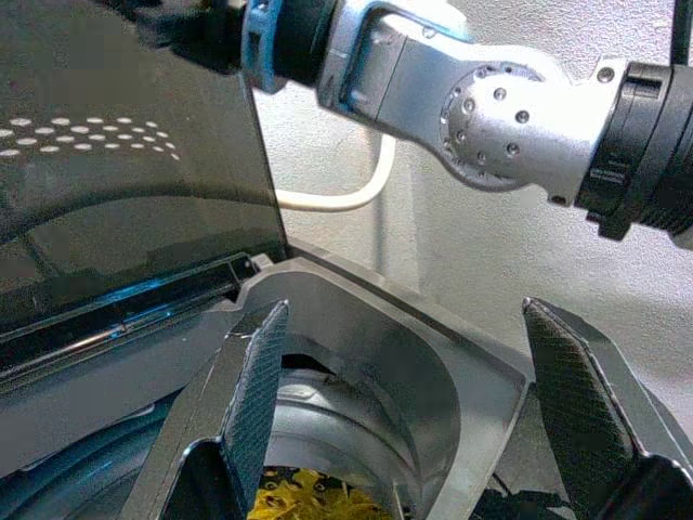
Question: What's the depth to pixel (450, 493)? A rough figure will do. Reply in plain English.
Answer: Close to 17 centimetres.

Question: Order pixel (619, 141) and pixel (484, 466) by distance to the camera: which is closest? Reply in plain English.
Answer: pixel (619, 141)

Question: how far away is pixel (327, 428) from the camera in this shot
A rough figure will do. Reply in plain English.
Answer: Somewhere near 45 centimetres.

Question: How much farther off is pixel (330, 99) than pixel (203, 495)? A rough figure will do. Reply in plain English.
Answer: Around 12 centimetres, I think.

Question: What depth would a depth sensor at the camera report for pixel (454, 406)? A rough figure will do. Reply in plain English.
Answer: It's 24 centimetres away.

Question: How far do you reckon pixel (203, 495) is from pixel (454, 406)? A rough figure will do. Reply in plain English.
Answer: That's roughly 19 centimetres.

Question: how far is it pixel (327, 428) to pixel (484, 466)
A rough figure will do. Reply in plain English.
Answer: I'd say 29 centimetres.

